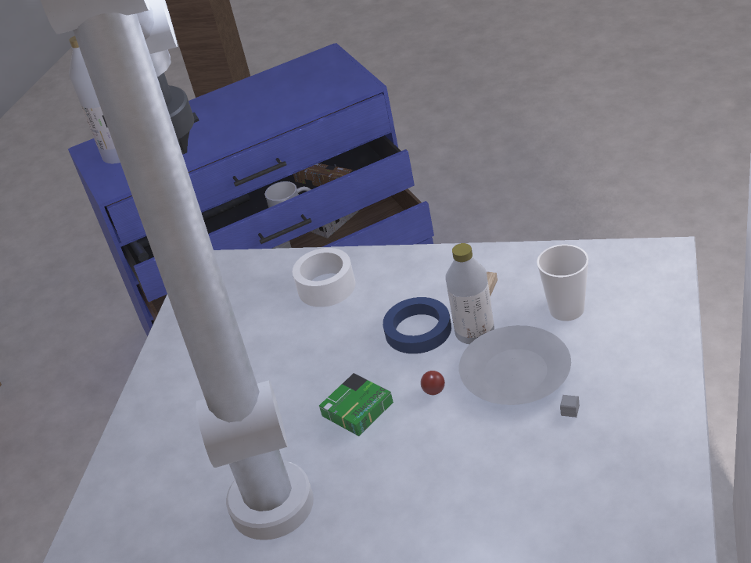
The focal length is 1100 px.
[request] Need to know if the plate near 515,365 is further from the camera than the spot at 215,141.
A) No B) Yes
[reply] A
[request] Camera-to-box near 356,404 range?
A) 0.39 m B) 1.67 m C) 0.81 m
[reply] B
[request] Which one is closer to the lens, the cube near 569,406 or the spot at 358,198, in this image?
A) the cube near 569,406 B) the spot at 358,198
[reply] A
